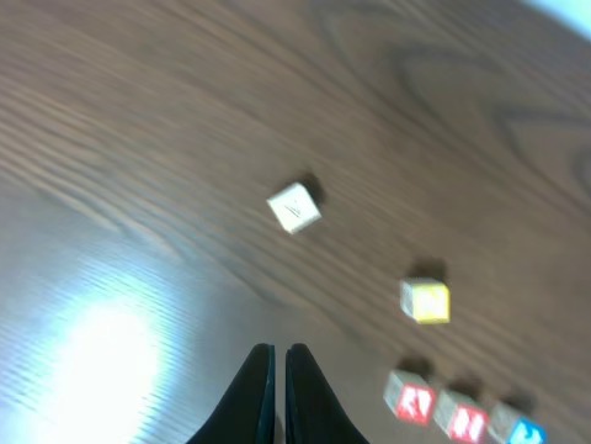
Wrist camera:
Pixel (x=304, y=32) sits 0.355 m from the camera.
Pixel (x=176, y=137) sits 0.346 m from the camera.
Pixel (x=85, y=38) sits 0.333 m from the camera.
Pixel (x=527, y=227) sits 0.389 m from the camera.
